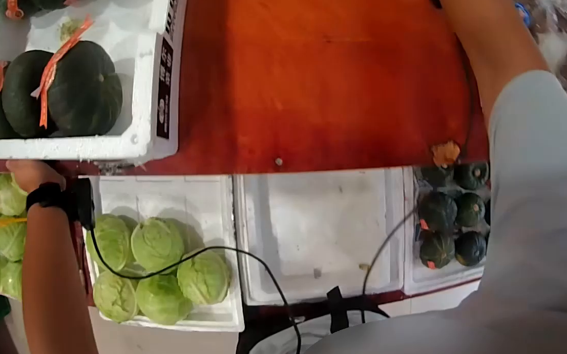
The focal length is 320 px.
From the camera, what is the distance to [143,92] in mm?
281

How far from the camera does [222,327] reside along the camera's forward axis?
0.765 metres

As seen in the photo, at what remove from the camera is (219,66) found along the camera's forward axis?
39.3 cm

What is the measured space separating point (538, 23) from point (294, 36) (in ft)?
1.148

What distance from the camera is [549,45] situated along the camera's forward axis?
1.321 feet

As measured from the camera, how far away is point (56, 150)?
0.907 ft

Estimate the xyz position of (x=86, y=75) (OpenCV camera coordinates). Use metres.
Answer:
(-0.215, -0.098, 0.277)

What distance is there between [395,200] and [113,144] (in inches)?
28.34

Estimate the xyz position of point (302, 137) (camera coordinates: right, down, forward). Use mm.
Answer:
(25, -51, 403)

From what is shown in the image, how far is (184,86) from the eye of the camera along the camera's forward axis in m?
0.391

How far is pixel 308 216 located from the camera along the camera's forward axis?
32.15 inches

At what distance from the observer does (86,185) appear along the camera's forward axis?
0.369 meters

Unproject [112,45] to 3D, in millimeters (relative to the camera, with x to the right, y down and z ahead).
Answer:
(-240, -168, 357)

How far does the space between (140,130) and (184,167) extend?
0.395ft

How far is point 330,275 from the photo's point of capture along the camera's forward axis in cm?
81.8

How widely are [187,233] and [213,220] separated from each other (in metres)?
0.082
